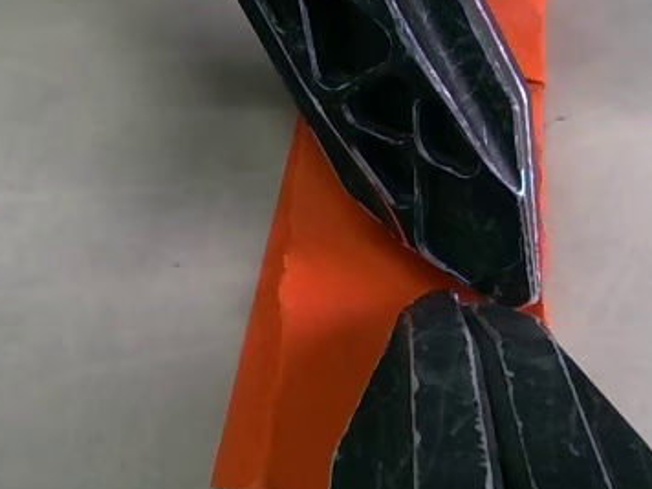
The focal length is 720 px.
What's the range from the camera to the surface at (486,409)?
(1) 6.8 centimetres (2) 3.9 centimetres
(1) 6.8 centimetres
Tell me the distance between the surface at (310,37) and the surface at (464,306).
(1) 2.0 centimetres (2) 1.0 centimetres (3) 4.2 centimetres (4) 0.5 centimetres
(3) 4.2 centimetres
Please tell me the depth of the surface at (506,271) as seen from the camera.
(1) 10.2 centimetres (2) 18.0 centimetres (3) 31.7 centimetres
(1) 10.2 centimetres
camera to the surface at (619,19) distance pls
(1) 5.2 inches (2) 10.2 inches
(1) 5.2 inches
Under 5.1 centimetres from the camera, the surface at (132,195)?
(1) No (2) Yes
(1) No
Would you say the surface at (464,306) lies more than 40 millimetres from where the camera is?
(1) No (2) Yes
(2) Yes
